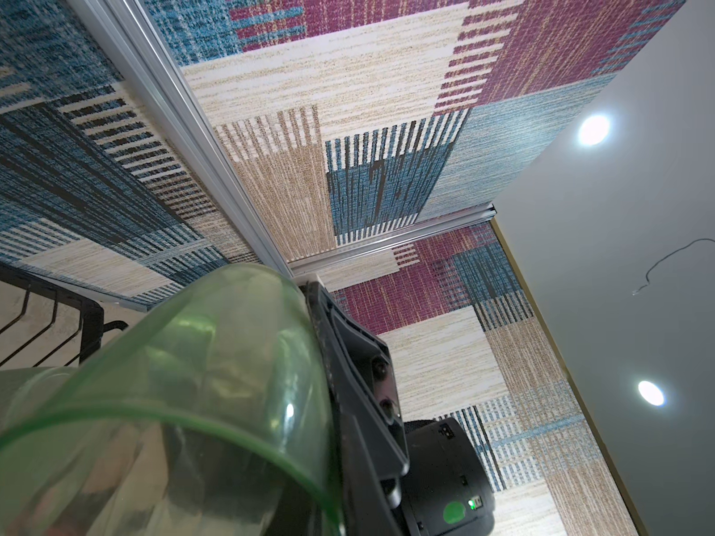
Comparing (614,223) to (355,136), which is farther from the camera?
(614,223)

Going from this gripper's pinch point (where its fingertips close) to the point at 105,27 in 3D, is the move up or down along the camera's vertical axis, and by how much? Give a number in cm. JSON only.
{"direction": "up", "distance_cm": 18.6}

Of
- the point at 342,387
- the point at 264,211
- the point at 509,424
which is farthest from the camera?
the point at 509,424

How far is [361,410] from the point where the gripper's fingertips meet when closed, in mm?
33

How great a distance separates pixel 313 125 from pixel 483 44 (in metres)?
0.210

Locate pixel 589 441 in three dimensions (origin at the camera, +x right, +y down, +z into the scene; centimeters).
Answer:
(49.9, 35.1, 71.3)

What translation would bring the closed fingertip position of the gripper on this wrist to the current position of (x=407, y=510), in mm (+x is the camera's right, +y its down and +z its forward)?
(39, 92, 99)

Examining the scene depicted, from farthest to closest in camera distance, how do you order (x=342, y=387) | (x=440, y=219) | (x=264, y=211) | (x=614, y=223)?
(x=614, y=223) → (x=440, y=219) → (x=264, y=211) → (x=342, y=387)

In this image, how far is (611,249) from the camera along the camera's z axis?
134.9 cm

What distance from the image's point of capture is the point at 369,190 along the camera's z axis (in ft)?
1.854

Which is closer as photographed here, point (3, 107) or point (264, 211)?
point (3, 107)

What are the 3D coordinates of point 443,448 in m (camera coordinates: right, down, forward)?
(0.055, 0.111, 0.208)

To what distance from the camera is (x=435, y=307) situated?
79.1 centimetres

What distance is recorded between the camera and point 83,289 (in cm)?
54.5

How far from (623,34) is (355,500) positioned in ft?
1.822

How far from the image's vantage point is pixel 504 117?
476mm

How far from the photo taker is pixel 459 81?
1.247 feet

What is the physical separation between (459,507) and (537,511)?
0.658m

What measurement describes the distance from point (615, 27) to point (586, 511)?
2.657ft

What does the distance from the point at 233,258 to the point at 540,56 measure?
2.064 ft

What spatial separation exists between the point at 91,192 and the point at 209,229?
0.188m

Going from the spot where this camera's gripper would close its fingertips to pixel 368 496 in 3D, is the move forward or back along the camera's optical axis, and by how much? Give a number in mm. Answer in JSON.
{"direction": "back", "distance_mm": 29}

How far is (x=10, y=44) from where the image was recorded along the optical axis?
208mm

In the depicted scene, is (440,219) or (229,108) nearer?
(229,108)

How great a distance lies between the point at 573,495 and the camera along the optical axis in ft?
2.246

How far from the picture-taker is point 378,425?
0.419 feet

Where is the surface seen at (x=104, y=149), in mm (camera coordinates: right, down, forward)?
(-293, -128, 317)
